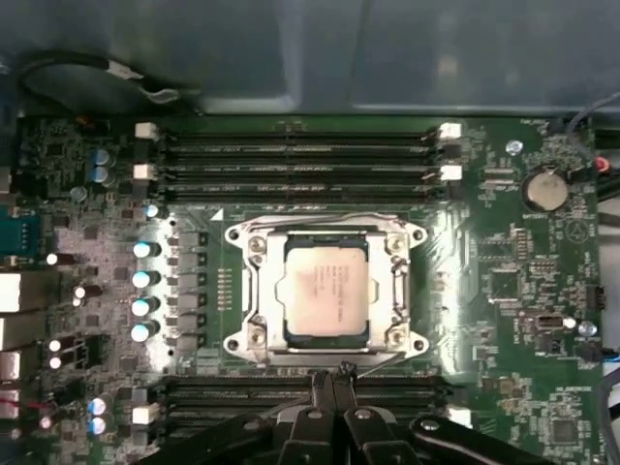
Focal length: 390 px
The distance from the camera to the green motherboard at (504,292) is 199 mm.
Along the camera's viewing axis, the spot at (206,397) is 193 mm out.
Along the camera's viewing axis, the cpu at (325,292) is 190 mm out.
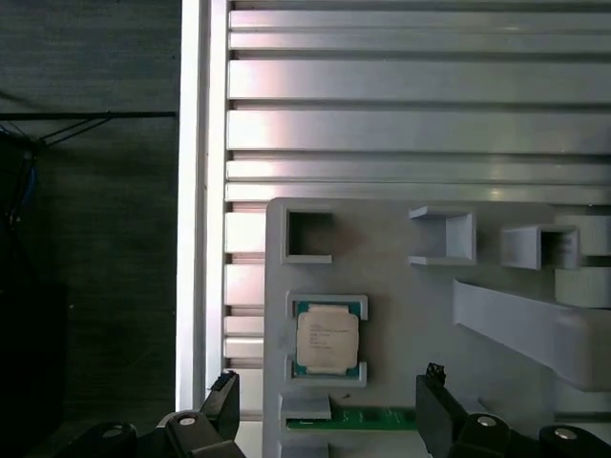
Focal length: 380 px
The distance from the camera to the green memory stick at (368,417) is 266 mm.
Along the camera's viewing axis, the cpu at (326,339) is 266 mm out.
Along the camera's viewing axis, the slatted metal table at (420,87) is 291 mm out.
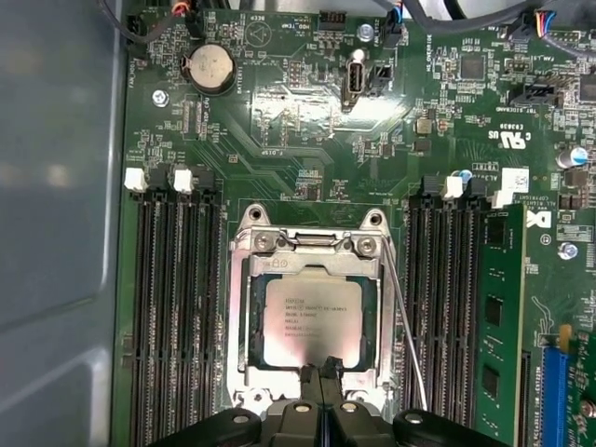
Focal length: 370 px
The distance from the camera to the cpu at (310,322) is 164 mm.
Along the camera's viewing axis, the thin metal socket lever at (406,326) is 170 mm out.
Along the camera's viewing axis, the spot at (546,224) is 175 mm out.
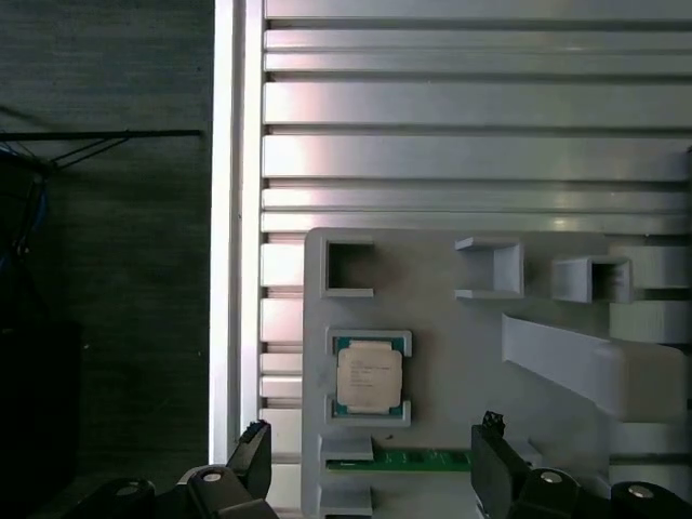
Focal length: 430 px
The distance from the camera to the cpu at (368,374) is 287 mm.
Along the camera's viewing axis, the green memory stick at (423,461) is 285 mm out.
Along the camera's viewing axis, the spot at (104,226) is 1157 mm out.
